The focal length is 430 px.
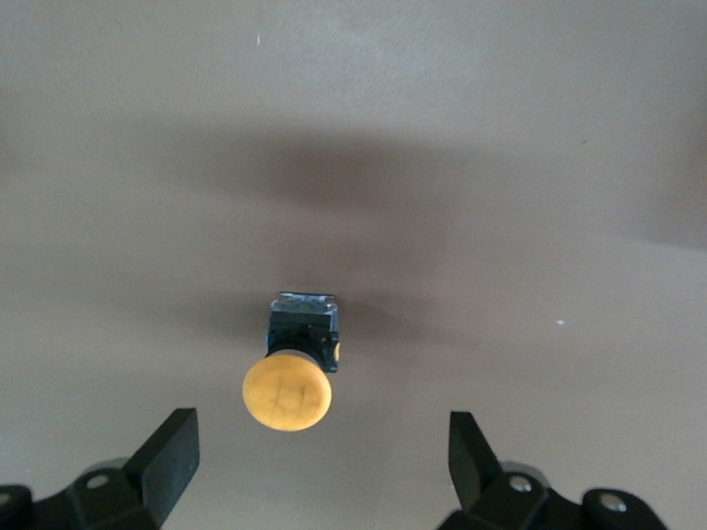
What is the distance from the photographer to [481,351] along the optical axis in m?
0.268

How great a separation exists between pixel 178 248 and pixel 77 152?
7.0 cm

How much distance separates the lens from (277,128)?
0.219 meters

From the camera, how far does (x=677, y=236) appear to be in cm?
24.2

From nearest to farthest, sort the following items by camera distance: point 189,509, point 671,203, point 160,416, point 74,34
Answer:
point 74,34 → point 671,203 → point 160,416 → point 189,509

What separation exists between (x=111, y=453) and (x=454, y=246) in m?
0.273

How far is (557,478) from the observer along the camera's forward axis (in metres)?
0.306

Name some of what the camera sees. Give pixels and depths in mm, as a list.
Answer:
- yellow button [287,393]: 184 mm

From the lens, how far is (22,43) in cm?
20.5

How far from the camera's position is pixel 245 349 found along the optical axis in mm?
266

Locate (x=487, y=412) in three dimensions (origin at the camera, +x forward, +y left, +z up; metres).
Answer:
(0.285, -0.088, -0.098)

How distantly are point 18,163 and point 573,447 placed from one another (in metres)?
0.385

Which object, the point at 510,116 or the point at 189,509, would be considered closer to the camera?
the point at 510,116

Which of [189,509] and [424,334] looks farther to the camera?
[189,509]

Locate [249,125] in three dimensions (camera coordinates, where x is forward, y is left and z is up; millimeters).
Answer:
(219, 55, 73)

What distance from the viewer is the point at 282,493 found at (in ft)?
1.016

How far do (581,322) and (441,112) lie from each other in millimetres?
155

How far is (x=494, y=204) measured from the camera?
234mm
